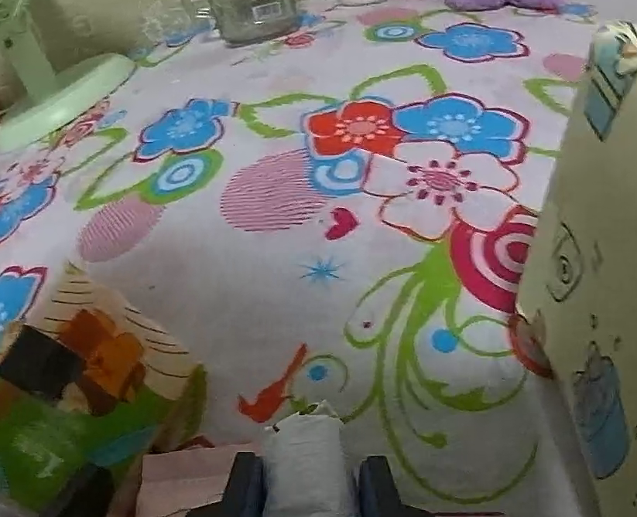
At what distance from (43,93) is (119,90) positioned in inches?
3.64

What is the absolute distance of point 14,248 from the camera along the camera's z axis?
258 millimetres

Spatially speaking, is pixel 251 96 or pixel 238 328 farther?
pixel 251 96

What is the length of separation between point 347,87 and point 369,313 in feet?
0.605

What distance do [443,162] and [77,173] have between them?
9.58 inches

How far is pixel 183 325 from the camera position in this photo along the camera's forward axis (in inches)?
6.91

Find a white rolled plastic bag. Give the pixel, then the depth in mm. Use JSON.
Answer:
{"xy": [309, 516], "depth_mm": 95}

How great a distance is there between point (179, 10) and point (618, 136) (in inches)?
21.95

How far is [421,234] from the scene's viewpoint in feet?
0.602

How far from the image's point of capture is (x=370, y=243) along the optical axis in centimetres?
18.5

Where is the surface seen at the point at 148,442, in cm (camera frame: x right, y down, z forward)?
(-5.1, 5.3, 12.8)

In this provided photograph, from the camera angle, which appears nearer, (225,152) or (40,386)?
(40,386)

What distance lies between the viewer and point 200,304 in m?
0.181

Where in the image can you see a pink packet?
(190, 502)

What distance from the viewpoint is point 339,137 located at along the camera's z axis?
0.809ft

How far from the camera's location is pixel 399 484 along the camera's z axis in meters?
0.117

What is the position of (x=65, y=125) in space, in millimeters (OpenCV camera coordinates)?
(-236, -137, 398)

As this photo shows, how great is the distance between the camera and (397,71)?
30.0cm

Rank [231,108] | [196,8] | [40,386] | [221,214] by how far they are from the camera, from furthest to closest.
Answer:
[196,8]
[231,108]
[221,214]
[40,386]
